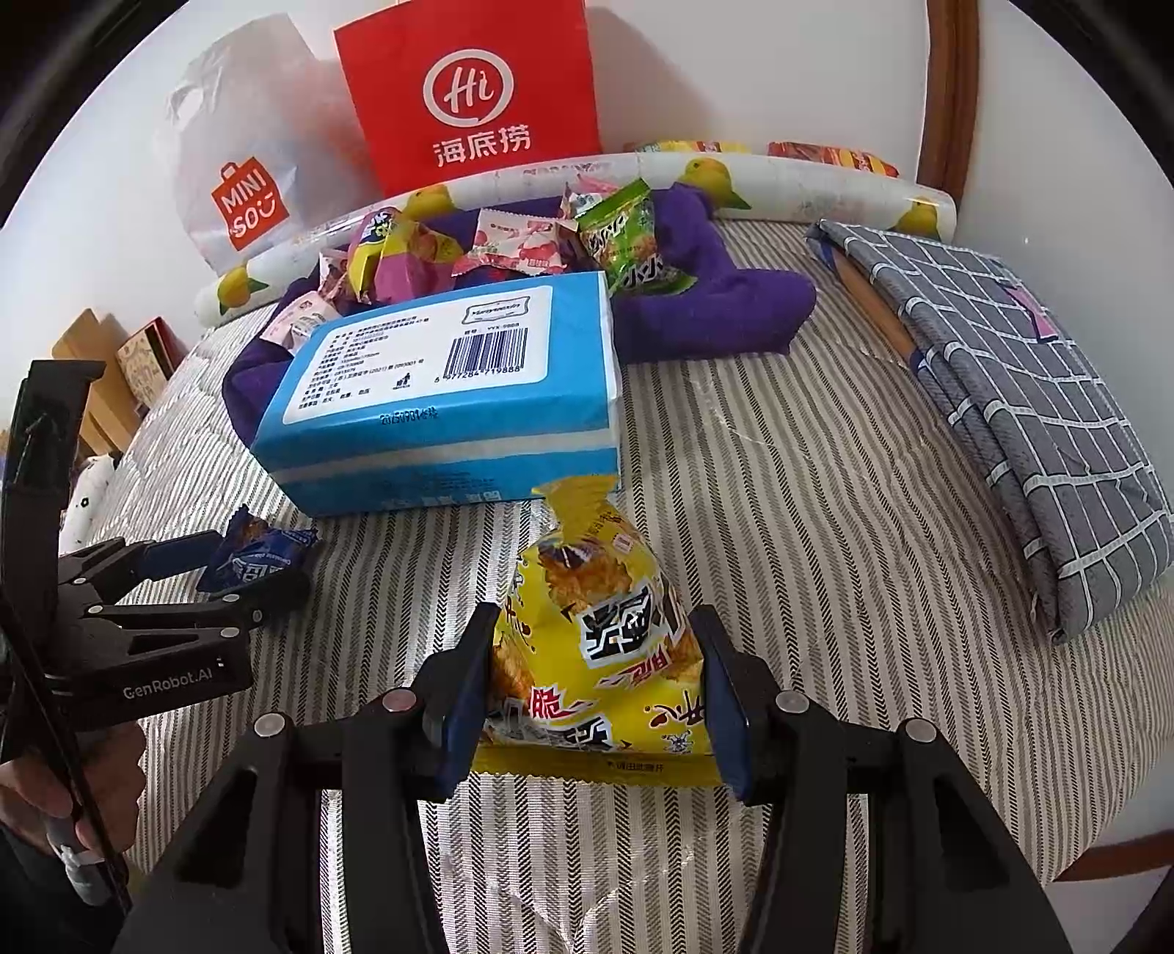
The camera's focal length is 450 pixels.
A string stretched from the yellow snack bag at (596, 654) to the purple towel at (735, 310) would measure 0.185 m.
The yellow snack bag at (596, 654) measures 0.045 m across.
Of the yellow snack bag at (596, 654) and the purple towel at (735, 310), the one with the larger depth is the purple towel.
